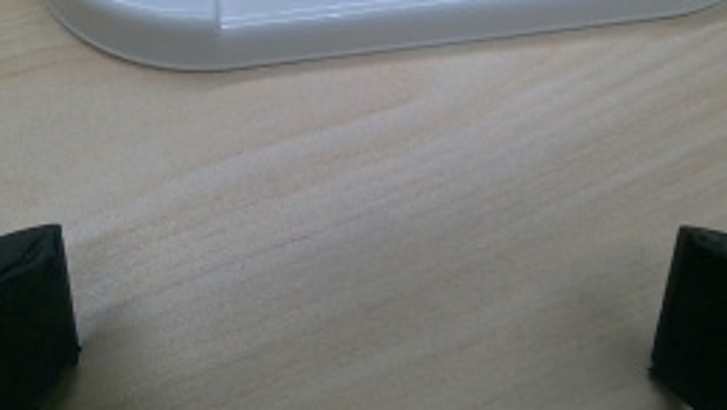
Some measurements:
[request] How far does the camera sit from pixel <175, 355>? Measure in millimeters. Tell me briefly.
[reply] The distance between the lens and pixel <175, 355> is 94 millimeters.
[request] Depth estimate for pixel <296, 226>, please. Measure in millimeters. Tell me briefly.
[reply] Pixel <296, 226> sits 107 millimeters from the camera.
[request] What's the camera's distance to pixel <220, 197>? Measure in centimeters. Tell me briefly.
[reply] From the lens, pixel <220, 197> is about 10.8 centimeters away.
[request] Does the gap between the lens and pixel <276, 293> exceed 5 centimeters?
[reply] yes
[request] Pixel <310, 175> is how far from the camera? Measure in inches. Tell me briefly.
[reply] The depth of pixel <310, 175> is 4.4 inches.
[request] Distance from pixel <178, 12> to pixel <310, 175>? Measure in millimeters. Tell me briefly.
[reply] The vector from pixel <310, 175> to pixel <178, 12> has a length of 39 millimeters.
